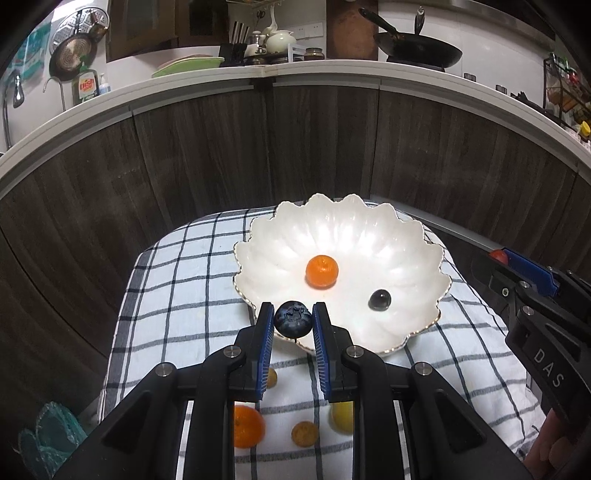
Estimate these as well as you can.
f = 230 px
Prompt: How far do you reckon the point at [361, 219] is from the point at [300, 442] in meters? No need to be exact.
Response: about 0.34 m

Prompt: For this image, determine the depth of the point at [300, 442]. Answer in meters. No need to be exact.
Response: about 0.15 m

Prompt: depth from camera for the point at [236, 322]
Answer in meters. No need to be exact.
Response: about 0.28 m

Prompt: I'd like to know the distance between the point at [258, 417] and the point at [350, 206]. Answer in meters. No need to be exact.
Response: about 0.34 m

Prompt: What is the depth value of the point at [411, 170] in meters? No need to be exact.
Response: about 0.52 m

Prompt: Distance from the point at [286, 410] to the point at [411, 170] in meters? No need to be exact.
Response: about 0.59 m

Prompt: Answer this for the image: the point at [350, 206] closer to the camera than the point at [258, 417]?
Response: no

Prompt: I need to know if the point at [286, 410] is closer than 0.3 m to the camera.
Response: yes

